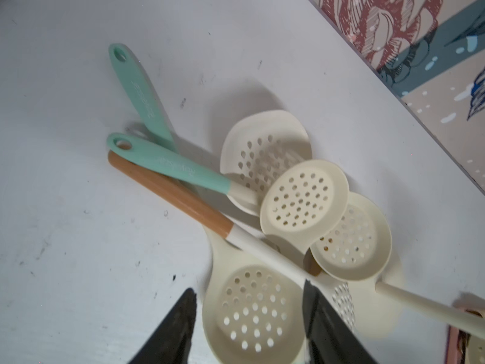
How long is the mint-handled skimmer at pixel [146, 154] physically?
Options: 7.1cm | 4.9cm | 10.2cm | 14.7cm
14.7cm
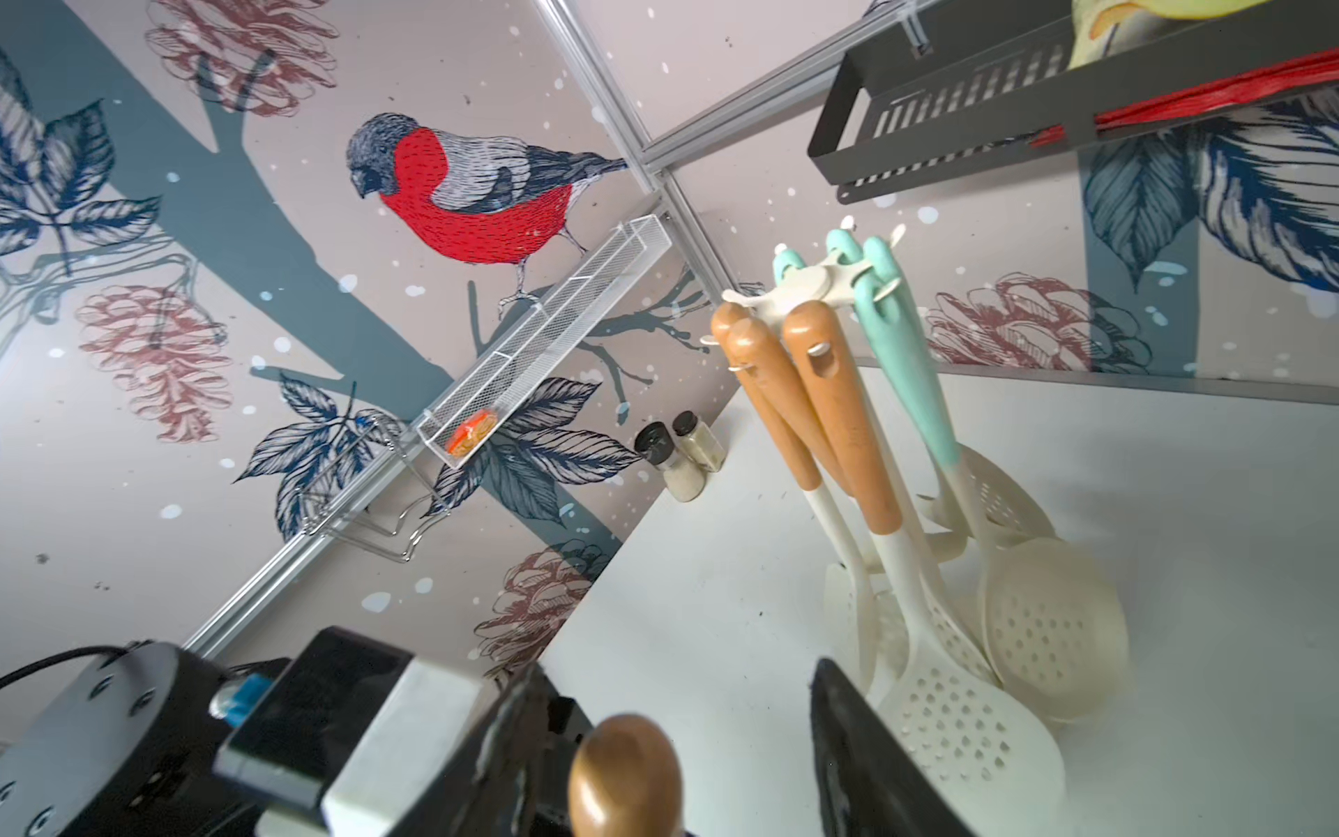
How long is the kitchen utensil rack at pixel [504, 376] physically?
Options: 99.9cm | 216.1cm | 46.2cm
46.2cm
